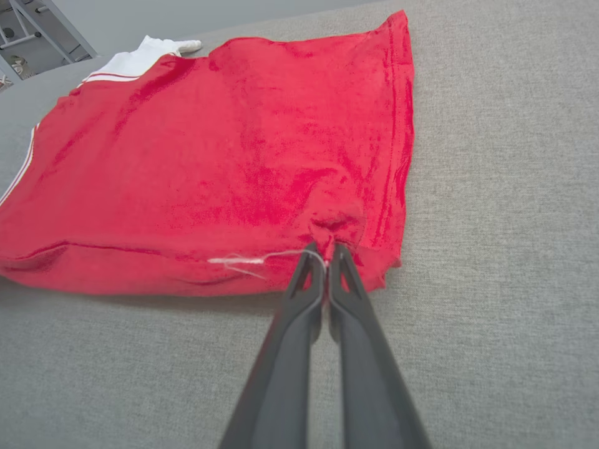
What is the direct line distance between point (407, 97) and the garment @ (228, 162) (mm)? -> About 150mm apart.
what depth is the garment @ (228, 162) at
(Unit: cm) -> It's roughly 25.2cm from the lens.
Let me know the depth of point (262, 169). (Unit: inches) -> The depth is 9.1in.
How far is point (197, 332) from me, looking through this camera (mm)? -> The depth is 206mm.
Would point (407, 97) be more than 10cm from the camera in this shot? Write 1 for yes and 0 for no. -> 1
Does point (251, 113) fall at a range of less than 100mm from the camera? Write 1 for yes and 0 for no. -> 0
